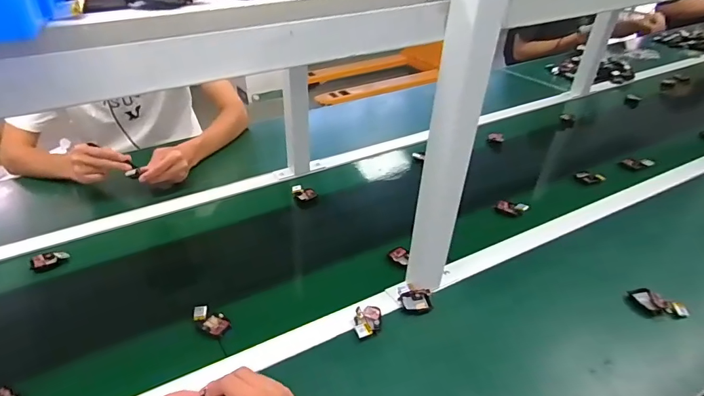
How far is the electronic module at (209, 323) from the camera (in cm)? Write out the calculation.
Edge pixels: (193, 309), (230, 328)
Actual span ≈ 6.2 cm
Apparent span = √((230 - 193)² + (328 - 309)²) = 42 px
Focal length ≈ 420 px
Distance = focal length × actual span / apparent span = 420 × 6.2 / 42 = 62.0 cm
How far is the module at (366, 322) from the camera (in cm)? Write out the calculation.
Edge pixels: (367, 305), (367, 338)
Actual span ≈ 4.8 cm
Apparent span = 338 - 305 = 33 px
Distance = focal length × actual span / apparent span = 420 × 4.8 / 33 = 61.1 cm
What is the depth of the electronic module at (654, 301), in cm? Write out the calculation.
Edge pixels: (627, 292), (686, 318)
Actual span ≈ 9.6 cm
Apparent span = √((686 - 627)² + (318 - 292)²) = 64 px
Distance = focal length × actual span / apparent span = 420 × 9.6 / 64 = 63.0 cm
